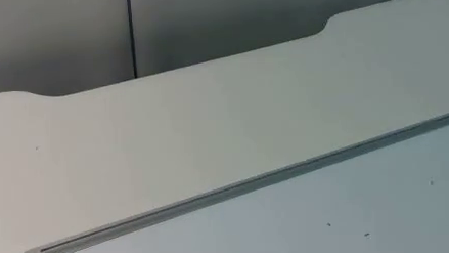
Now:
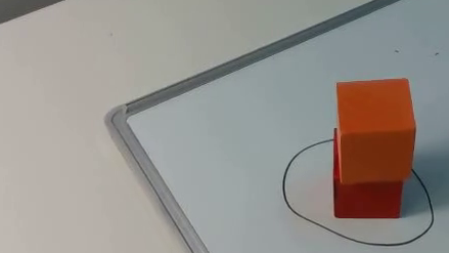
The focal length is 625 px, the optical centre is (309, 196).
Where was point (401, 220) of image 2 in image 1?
out of view
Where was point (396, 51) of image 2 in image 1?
[328, 223]
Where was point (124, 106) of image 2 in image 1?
[38, 251]
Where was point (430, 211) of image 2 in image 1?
out of view
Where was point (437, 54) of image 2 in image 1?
[367, 233]
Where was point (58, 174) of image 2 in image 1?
out of view
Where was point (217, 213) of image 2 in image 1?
out of view
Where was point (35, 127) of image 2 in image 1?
out of view
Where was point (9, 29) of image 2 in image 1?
out of view
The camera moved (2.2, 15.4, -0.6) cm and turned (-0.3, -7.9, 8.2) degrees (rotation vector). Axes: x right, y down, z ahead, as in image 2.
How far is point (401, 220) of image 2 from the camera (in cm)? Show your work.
Match in image 1: out of view, so can't triangulate
Depth ≈ 47.6 cm
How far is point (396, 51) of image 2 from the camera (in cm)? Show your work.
Match in image 1: (328, 223)
Lens distortion: small
Without the rotation = (328, 223) rotated by (0.3, 7.9, -8.2) degrees = (418, 211)
Shift in y = 211 − 51 = 160 px
Pixels from centre = 211 − 196 = 15 px
Depth = (focal length × move down − pixels from centre × move ahead) / shift = (625 × 15.4 − 15 × (-0.6)) / 160 = (9625 − (-9)) / 160 = 9634 / 160 = 60.2 cm
